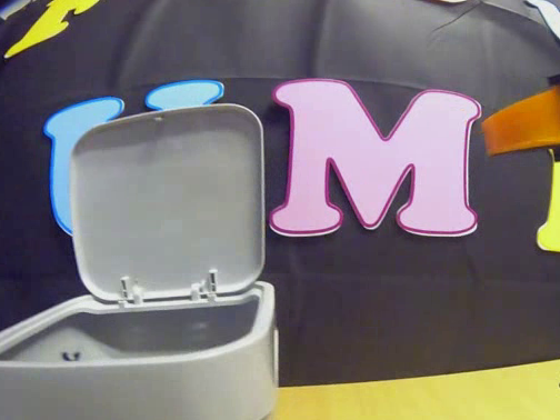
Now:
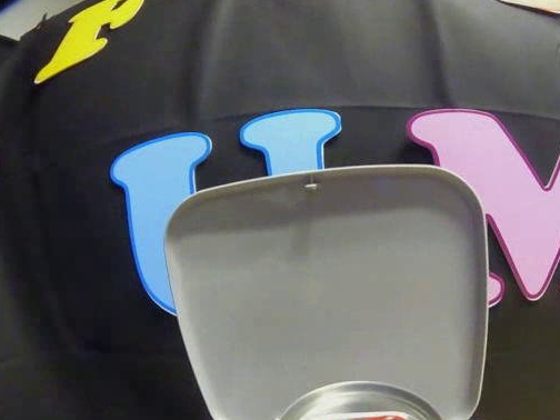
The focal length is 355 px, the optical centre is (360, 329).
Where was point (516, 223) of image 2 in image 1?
[355, 166]
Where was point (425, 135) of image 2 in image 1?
[286, 98]
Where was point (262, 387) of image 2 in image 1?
[116, 253]
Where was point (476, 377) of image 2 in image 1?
[260, 248]
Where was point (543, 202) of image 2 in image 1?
[382, 150]
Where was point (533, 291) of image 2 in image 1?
[370, 221]
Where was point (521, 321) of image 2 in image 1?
[359, 251]
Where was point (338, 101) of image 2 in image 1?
[225, 74]
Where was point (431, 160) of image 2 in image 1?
[282, 115]
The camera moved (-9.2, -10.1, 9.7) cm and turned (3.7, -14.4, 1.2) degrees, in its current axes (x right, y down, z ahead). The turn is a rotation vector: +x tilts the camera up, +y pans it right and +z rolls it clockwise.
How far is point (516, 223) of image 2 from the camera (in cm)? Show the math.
In image 1: (355, 166)
Lens distortion: too large to triangulate
Depth ≈ 42.5 cm
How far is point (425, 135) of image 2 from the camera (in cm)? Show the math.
In image 1: (286, 98)
Lens distortion: too large to triangulate
Depth ≈ 39.0 cm
